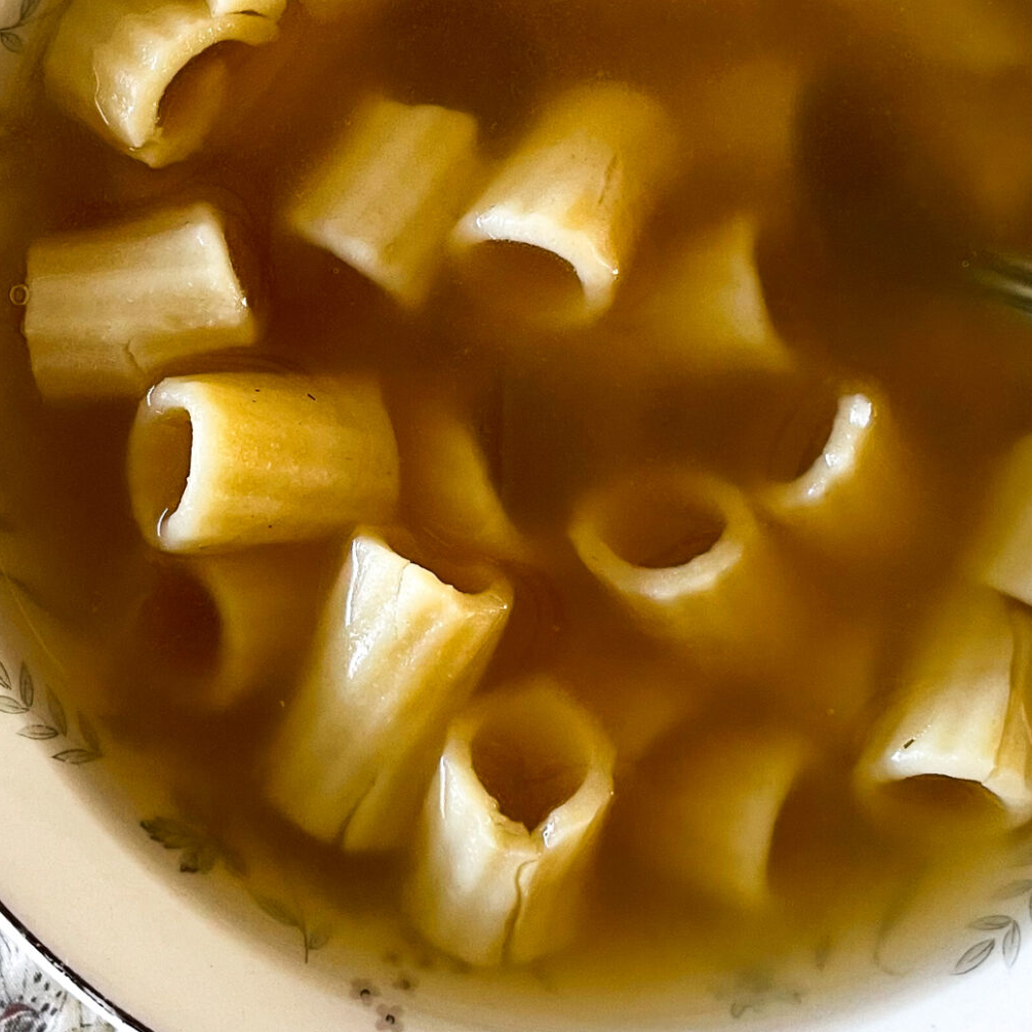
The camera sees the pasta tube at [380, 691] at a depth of 30 centimeters.
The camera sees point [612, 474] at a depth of 32 centimeters.
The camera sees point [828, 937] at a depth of 31 centimeters.
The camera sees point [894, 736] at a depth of 31 centimeters.
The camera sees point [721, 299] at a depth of 31 centimeters.
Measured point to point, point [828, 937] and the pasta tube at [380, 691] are 5 centimeters apart.
